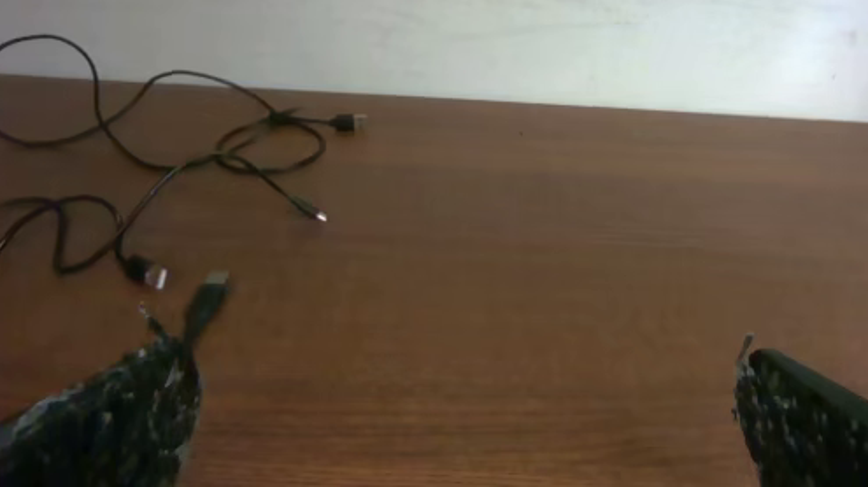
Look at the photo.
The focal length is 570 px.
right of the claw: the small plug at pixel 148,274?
no

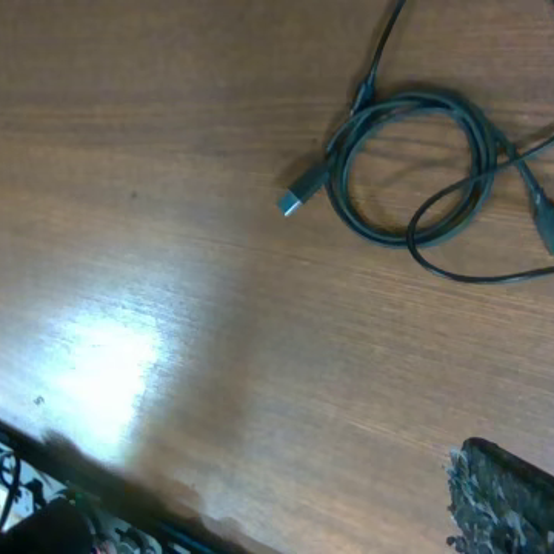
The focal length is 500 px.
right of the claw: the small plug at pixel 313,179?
yes

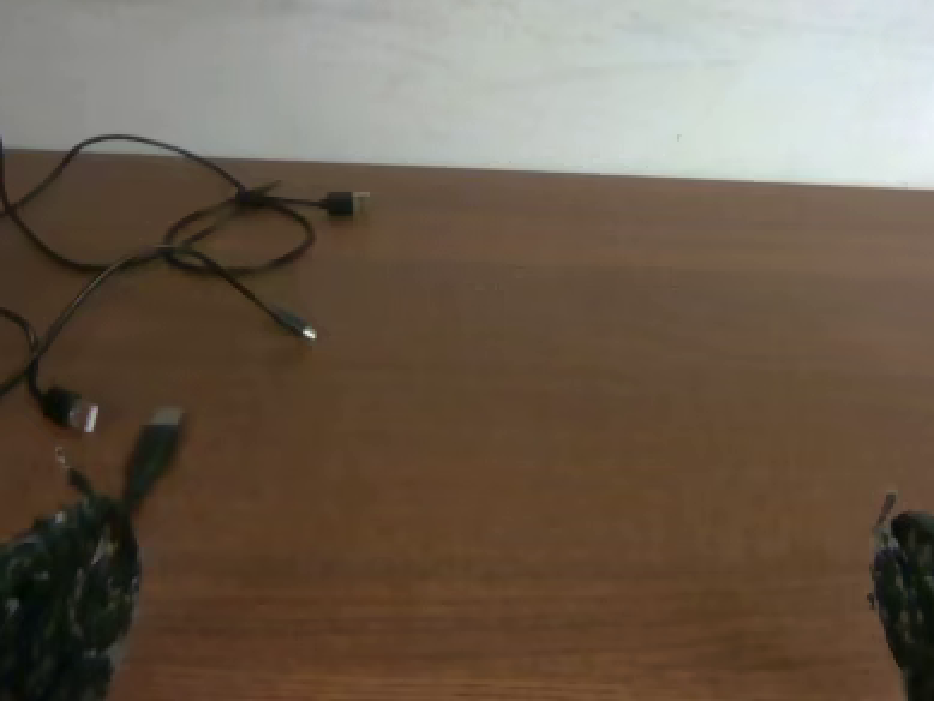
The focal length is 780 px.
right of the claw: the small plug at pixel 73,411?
no

